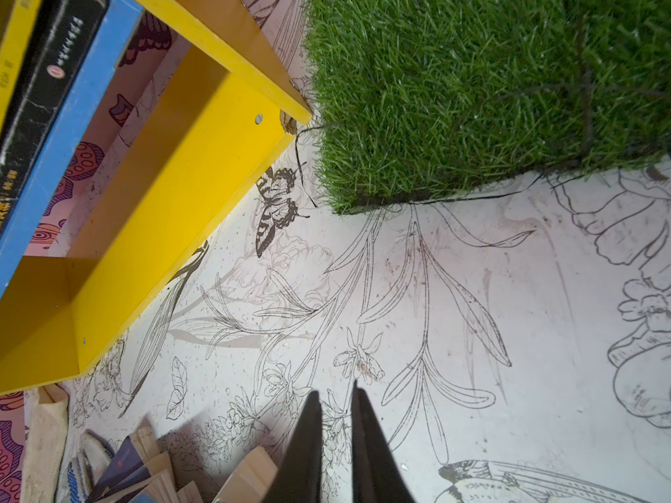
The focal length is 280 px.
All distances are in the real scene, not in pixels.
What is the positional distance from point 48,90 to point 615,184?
0.964 ft

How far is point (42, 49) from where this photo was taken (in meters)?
0.131

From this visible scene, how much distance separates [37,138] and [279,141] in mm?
154

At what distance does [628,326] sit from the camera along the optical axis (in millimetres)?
137

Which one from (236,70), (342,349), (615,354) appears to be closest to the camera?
(615,354)

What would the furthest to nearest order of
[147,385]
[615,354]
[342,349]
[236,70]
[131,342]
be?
[131,342], [147,385], [342,349], [236,70], [615,354]

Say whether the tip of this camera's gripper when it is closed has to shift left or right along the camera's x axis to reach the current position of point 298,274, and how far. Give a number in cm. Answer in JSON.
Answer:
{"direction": "left", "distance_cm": 3.0}

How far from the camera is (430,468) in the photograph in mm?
179

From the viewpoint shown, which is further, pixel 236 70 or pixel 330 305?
pixel 330 305

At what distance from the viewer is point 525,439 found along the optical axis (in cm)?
15.5

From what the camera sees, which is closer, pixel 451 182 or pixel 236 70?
pixel 451 182

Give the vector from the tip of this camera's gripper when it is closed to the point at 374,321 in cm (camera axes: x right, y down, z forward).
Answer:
(2.9, -0.2, 10.8)

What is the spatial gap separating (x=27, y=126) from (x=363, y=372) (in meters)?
0.245

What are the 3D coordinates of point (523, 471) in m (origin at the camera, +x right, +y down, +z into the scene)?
(0.101, 0.111, 0.154)

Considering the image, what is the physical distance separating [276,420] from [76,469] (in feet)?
1.304

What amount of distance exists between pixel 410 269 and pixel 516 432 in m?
0.101

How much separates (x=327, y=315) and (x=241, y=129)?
187 millimetres

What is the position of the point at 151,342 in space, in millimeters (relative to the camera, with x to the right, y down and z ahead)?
(-229, 106, 352)

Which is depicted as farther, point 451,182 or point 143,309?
point 143,309

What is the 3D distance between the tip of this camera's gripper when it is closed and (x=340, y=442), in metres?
0.142

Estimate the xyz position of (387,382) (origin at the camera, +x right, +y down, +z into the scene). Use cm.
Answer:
(3.5, 8.4, 19.6)

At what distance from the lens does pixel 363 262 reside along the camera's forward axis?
211 mm

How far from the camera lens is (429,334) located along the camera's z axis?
0.602ft

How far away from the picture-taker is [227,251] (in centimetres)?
29.1

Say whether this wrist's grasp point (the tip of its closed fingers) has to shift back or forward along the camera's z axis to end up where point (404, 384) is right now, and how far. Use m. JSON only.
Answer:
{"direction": "forward", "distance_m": 0.094}

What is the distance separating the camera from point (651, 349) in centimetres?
13.3

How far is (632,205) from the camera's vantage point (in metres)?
0.138
